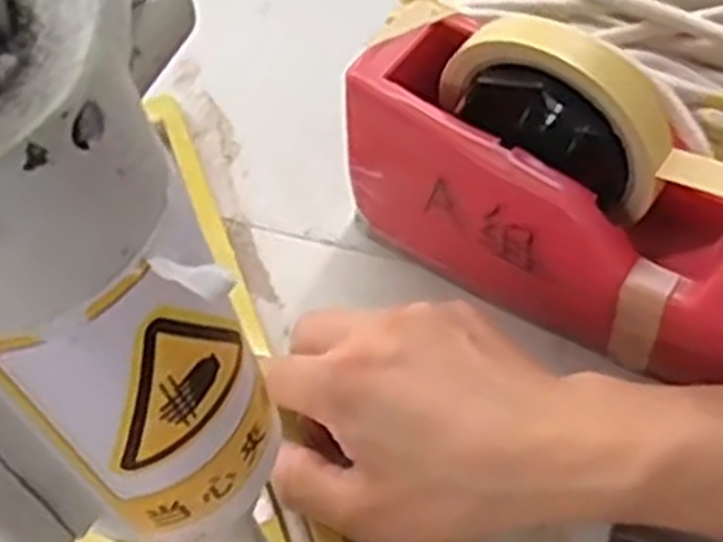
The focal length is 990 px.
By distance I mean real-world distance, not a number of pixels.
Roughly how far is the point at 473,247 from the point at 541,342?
51 millimetres

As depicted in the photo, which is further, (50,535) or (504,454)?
(504,454)

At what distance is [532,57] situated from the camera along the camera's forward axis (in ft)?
1.189

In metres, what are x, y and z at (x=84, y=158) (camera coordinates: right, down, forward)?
(-0.043, -0.018, 0.159)

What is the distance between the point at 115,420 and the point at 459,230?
0.245 meters

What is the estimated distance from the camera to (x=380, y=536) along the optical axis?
355mm

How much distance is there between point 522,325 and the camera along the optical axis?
43.2 centimetres

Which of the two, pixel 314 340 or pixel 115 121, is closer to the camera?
pixel 115 121

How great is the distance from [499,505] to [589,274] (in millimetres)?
105

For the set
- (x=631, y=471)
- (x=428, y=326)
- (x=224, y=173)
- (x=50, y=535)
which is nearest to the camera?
(x=50, y=535)

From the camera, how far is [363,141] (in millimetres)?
425

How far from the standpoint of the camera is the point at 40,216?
15.7cm

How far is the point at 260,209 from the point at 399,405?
0.183 m

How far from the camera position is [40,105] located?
152mm

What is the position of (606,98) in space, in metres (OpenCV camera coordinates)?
(0.089, -0.063, 0.356)

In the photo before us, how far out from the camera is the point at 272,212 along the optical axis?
49.8 centimetres

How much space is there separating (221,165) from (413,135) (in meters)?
0.150

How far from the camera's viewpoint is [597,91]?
35.6 cm

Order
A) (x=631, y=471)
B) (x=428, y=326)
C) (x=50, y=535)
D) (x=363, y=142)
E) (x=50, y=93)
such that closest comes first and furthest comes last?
(x=50, y=93), (x=50, y=535), (x=631, y=471), (x=428, y=326), (x=363, y=142)

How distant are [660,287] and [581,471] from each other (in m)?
0.089

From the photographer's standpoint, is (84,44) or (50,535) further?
(50,535)

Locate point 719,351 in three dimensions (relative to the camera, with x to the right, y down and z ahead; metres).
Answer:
(0.137, 0.031, 0.371)

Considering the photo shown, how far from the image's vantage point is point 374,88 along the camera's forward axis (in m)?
0.405
